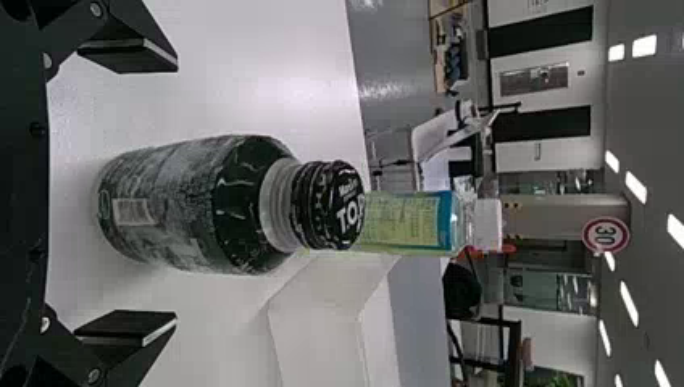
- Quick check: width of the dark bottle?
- 6 cm
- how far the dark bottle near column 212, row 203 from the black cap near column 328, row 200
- 5 cm
